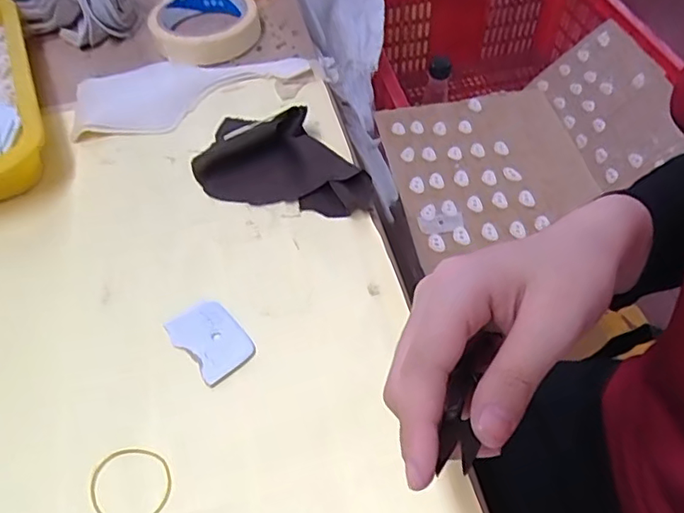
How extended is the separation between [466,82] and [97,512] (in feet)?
3.445

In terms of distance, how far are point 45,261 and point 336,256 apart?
190mm

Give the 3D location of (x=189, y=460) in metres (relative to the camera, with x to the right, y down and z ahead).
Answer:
(-0.081, 0.108, 0.287)

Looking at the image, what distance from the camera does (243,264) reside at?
1.211 feet

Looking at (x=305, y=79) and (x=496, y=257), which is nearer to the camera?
(x=496, y=257)

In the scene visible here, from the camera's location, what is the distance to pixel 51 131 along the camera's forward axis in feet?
1.469

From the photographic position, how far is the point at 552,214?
65.4 centimetres

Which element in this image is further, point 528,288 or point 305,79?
point 305,79

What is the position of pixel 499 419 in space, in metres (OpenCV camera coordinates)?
(0.056, 0.058, 0.194)

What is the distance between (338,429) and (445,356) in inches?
4.63

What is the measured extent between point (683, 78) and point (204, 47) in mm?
373

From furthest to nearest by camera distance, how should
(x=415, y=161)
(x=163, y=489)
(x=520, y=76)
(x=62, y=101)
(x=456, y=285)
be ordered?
(x=520, y=76) → (x=415, y=161) → (x=62, y=101) → (x=163, y=489) → (x=456, y=285)

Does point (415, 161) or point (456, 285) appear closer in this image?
point (456, 285)

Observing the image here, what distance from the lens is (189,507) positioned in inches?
10.66

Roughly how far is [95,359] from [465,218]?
0.452 m

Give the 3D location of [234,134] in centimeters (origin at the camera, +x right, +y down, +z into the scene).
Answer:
(-8.2, -9.2, 43.2)

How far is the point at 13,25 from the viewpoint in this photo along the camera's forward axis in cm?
49.2

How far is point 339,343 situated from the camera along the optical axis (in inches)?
12.89

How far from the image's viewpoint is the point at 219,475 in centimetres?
28.3

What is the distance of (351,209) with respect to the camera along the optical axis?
0.387 m

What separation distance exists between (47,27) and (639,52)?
2.643 feet

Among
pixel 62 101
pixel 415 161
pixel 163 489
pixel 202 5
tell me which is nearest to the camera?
pixel 163 489

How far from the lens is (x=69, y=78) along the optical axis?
490 millimetres
